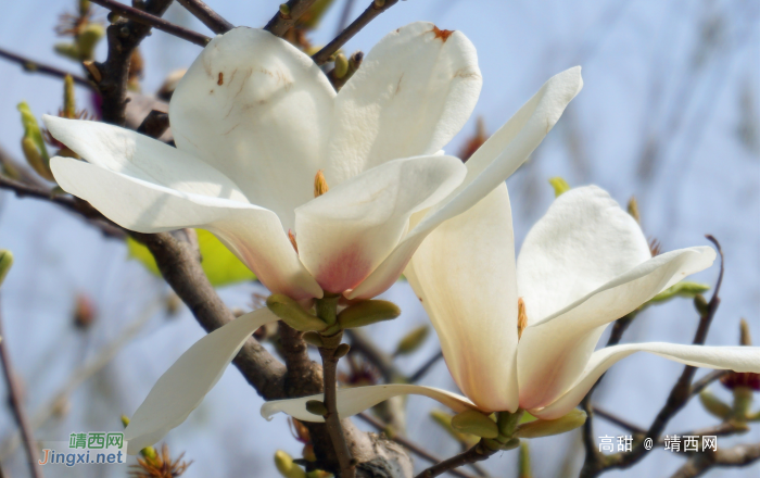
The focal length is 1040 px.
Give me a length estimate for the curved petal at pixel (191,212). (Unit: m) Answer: The real-world length of the curved petal at pixel (191,212) comes to approximately 0.066 meters.
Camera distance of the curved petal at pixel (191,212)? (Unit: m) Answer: The depth of the curved petal at pixel (191,212) is 0.223 meters.
